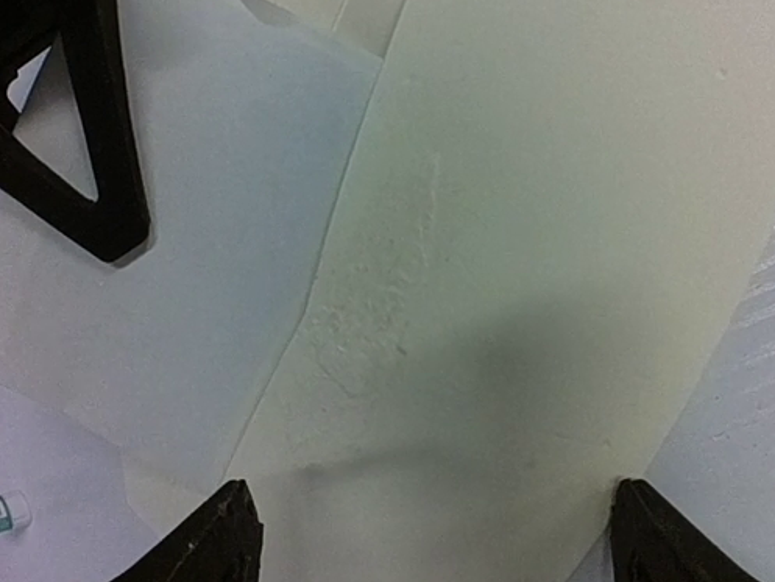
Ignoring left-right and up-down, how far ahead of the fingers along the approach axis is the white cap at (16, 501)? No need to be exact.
6 cm

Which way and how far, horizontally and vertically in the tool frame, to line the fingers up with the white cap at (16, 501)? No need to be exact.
Left by 23 cm / down by 12 cm

